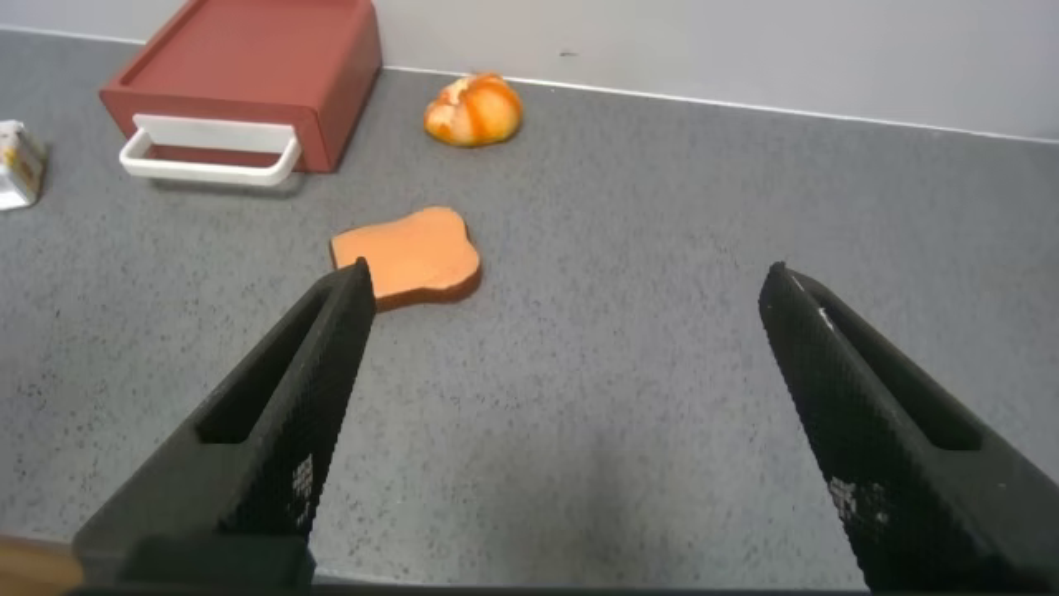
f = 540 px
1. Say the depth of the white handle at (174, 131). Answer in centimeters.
49.7 centimeters
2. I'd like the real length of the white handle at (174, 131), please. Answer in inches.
6.1 inches
